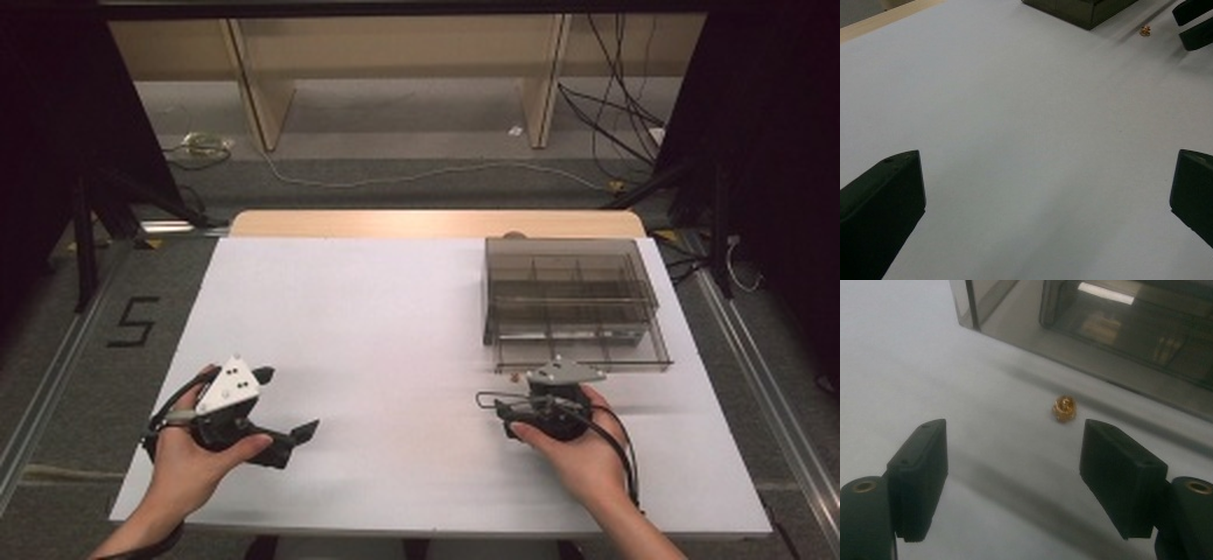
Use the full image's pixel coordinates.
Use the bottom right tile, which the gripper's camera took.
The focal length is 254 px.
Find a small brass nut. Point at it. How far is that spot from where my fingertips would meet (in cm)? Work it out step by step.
Where the fingertips would meet: pixel (1012, 435), depth ~ 11.2 cm
Small brass nut: pixel (1064, 407), depth ~ 13.9 cm
Forward = object depth - fingertip depth = 13.9 - 11.2 = 2.7 cm
Right of the fingertips ~ 3.1 cm
Down from the fingertips ~ -1.3 cm
Total distance = sqrt(forward**2 + right**2 + down**2) = sqrt(2.7**2 + 3.1**2 + (-1.3)**2) = 4.3 cm
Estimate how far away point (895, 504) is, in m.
0.065
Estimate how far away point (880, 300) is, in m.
0.202
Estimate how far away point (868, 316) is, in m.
0.192
